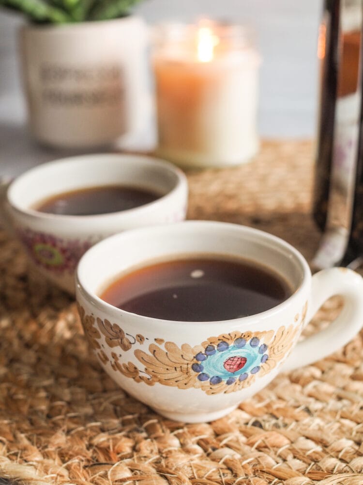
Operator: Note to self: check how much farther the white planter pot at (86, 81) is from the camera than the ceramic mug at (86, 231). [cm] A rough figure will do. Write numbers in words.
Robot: Twenty-two centimetres.
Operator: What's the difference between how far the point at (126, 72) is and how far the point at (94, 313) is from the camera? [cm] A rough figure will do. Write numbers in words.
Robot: Thirty centimetres.
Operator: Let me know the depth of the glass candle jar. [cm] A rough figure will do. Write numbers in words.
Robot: Sixty-eight centimetres.
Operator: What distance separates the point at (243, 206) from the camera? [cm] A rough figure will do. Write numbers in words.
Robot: Sixty-two centimetres.
